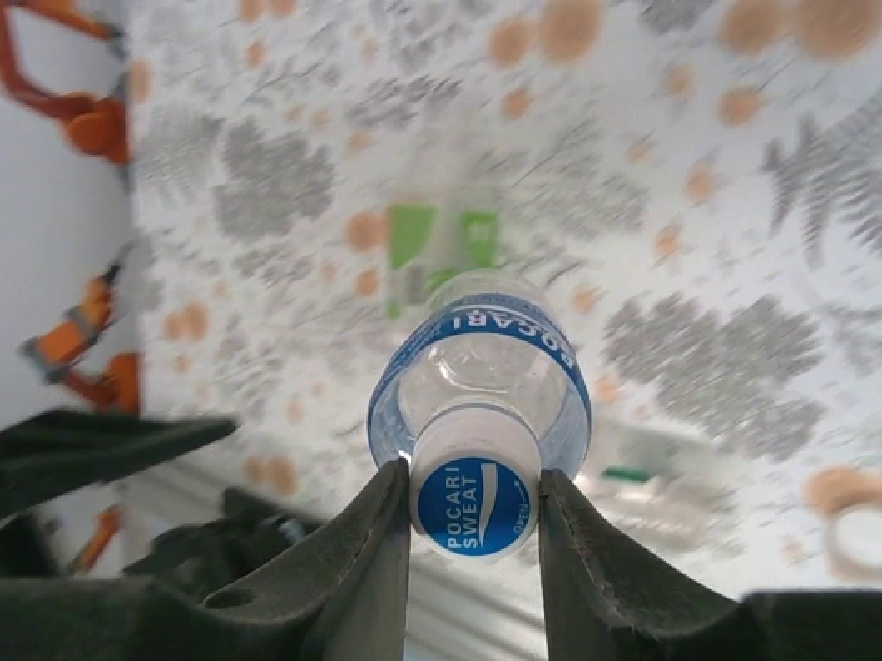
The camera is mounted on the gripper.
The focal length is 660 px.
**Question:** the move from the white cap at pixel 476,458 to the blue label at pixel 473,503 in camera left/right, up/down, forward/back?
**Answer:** 0.1 cm left, 1.0 cm down and 0.3 cm forward

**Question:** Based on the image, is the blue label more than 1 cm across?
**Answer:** yes

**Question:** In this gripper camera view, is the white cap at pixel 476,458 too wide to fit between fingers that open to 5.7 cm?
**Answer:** no

